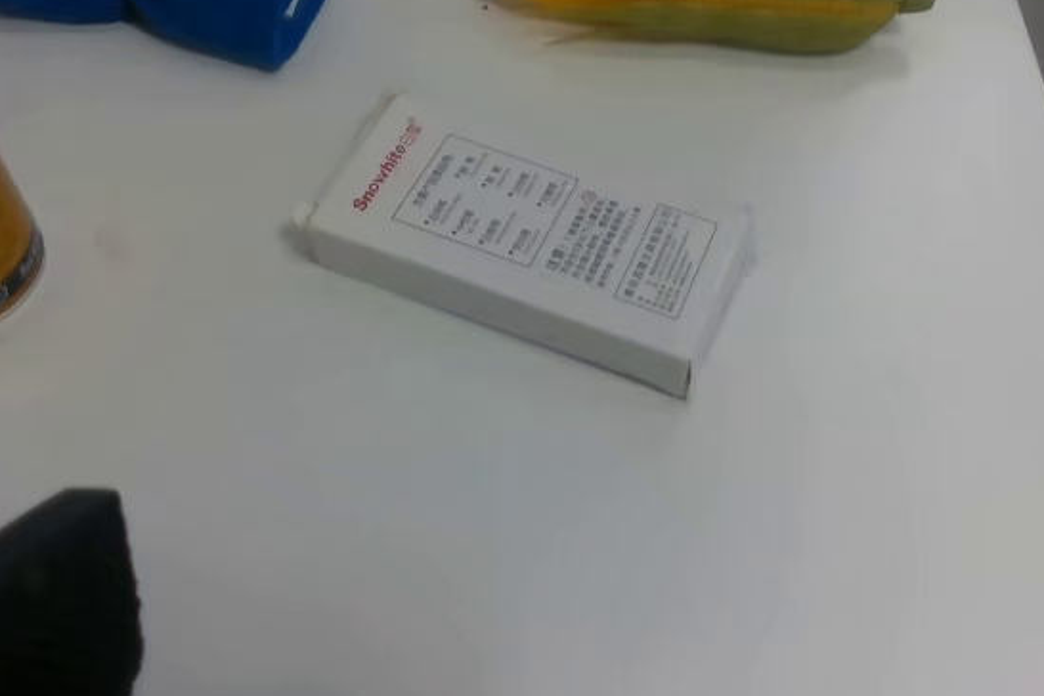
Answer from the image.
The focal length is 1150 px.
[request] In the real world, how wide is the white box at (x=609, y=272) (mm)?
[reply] 72mm
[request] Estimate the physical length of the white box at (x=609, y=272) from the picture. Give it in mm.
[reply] It's about 155mm long.
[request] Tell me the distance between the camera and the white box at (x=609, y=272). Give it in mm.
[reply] 419mm or so.
